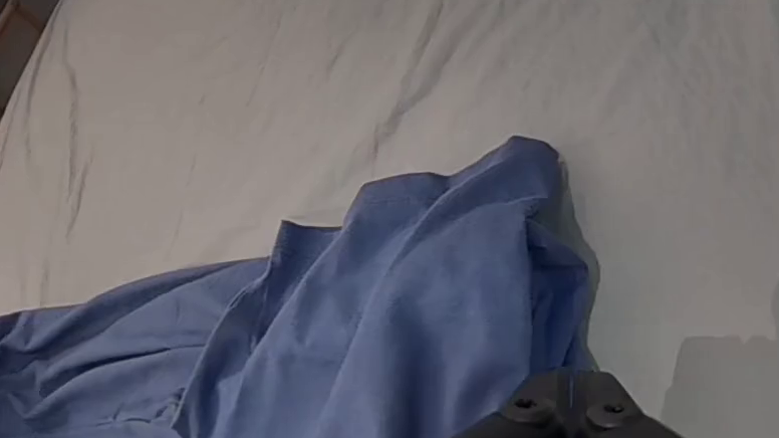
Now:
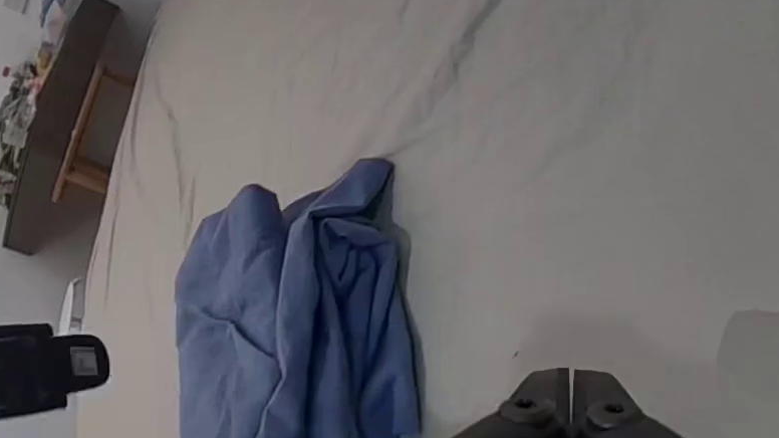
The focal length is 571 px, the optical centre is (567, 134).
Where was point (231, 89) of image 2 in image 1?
[141, 80]
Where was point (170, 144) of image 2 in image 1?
[68, 113]
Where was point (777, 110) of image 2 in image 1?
[681, 285]
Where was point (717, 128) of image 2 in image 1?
[622, 288]
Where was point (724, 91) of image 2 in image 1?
[635, 254]
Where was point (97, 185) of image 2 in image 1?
out of view
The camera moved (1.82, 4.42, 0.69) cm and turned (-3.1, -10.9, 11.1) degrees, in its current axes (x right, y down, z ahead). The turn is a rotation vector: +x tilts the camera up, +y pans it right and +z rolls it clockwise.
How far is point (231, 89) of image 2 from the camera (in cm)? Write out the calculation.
Same point in image 1: (141, 80)
Lens distortion: too large to triangulate
Depth by eye ≈ 60.5 cm
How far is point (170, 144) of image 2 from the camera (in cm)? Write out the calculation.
Same point in image 1: (68, 113)
Lens distortion: too large to triangulate
Depth by eye ≈ 72.8 cm
